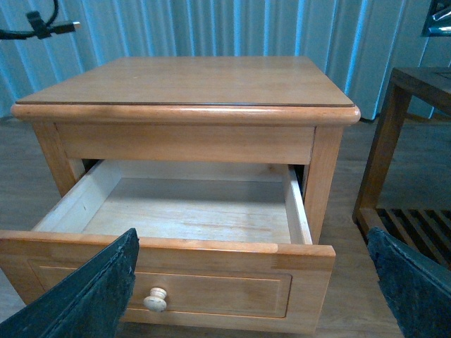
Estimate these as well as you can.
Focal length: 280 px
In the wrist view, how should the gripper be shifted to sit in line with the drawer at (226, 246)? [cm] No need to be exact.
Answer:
1 left; 13 down
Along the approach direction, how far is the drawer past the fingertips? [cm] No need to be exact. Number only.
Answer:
13
